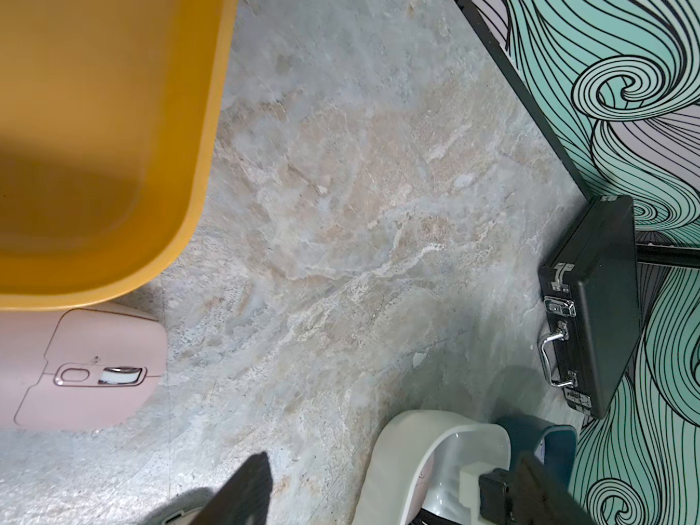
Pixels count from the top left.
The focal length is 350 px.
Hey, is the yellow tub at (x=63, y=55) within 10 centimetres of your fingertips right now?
no
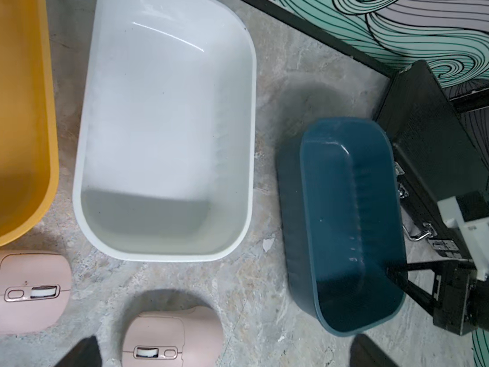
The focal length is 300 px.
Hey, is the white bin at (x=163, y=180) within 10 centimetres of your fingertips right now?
no
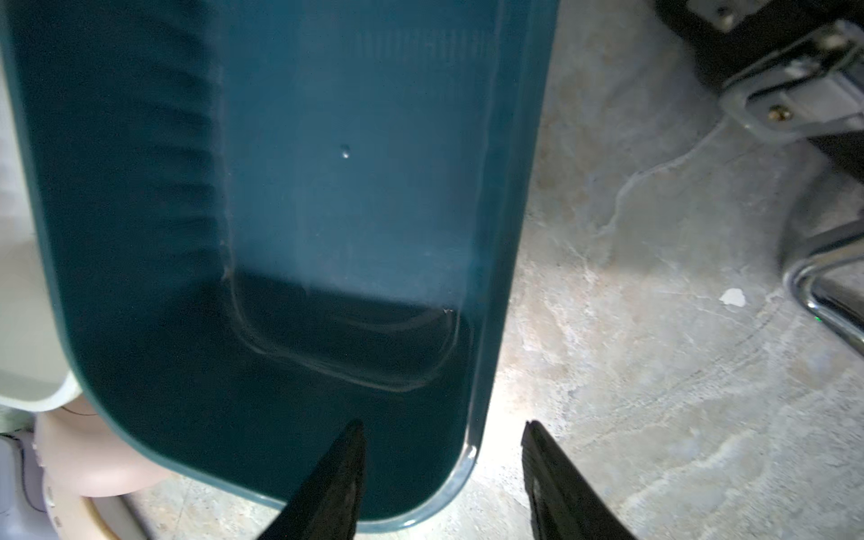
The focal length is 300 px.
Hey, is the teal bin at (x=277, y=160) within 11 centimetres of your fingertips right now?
no
